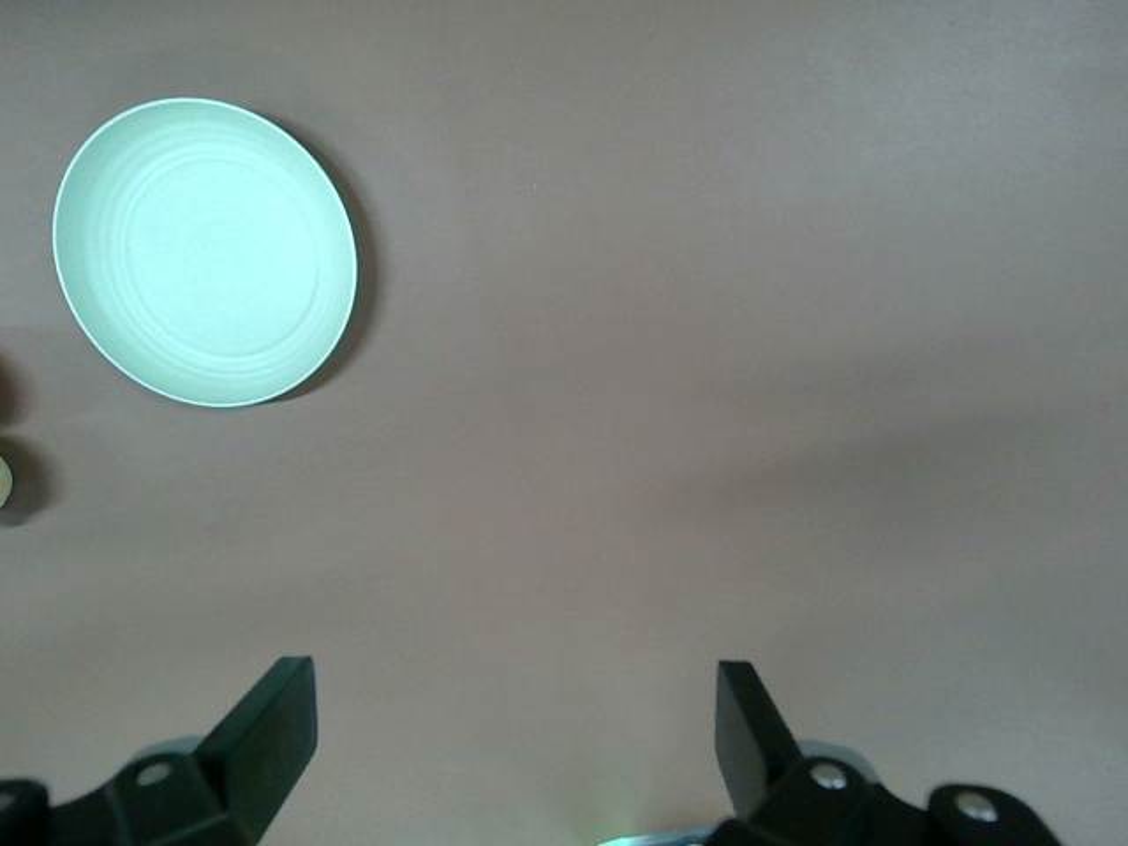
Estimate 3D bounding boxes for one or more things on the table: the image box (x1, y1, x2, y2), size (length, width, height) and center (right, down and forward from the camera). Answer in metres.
mint green plate: [53, 99, 356, 407]; [0.221, 0.214, 0.025]; [-0.273, -0.127, 0.525] m

